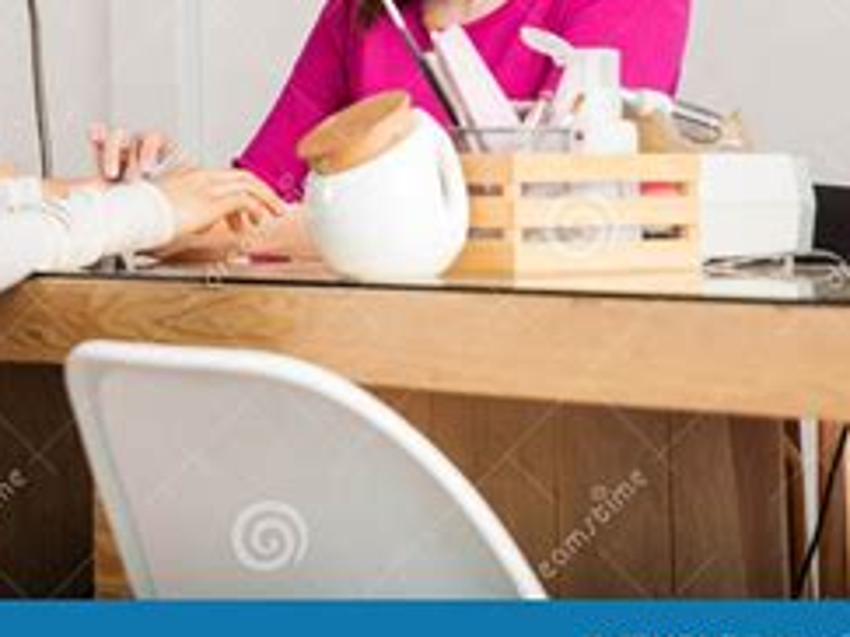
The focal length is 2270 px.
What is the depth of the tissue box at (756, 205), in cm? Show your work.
Edge pixels: (699, 205), (815, 205)
True size ≈ 9.0 cm
Apparent size = 815 − 699 = 116 px
Depth = focal length × true size ÷ apparent size = 2270 × 9.0 ÷ 116 = 176.1 cm
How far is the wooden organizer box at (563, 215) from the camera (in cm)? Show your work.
Edge pixels: (469, 215), (701, 215)
True size ≈ 16.3 cm
Apparent size = 701 − 469 = 232 px
Depth = focal length × true size ÷ apparent size = 2270 × 16.3 ÷ 232 = 159.5 cm
